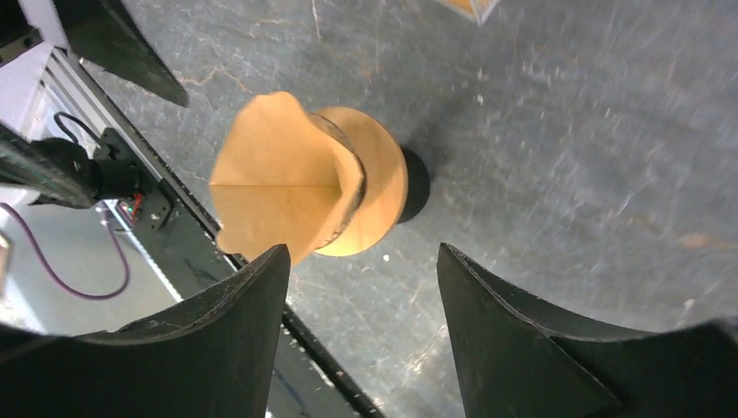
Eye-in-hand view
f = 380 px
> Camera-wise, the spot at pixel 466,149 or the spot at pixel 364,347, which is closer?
The spot at pixel 466,149.
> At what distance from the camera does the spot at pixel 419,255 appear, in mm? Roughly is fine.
429mm.
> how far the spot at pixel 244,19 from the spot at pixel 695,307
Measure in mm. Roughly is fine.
601mm.
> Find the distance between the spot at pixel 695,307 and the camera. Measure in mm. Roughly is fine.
329mm.
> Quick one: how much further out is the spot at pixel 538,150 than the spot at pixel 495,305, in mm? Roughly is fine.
286mm.
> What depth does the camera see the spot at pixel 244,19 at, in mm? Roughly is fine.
506mm.
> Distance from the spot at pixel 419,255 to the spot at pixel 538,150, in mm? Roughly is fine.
167mm.
